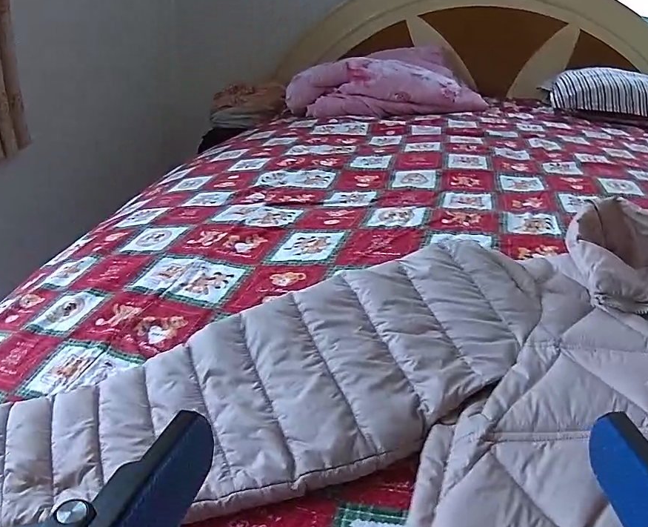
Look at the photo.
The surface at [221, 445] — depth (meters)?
Around 0.274 m.
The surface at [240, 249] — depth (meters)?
Around 0.578 m.
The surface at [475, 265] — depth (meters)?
Around 0.355 m.
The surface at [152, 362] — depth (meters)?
Around 0.333 m.
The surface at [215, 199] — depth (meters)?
Around 0.769 m.
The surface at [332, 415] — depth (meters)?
Around 0.274 m.
